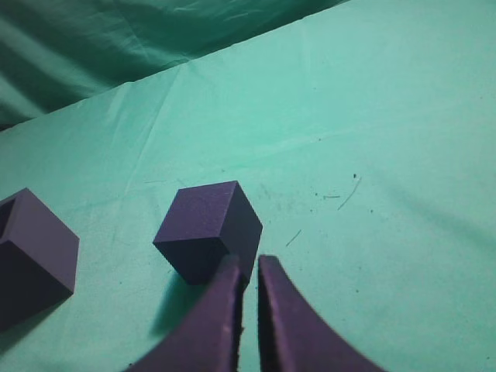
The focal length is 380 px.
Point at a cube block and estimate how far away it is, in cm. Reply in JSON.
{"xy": [208, 228], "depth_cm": 25.8}
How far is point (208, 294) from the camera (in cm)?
9.0
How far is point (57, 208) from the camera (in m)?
0.491
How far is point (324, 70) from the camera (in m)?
0.464
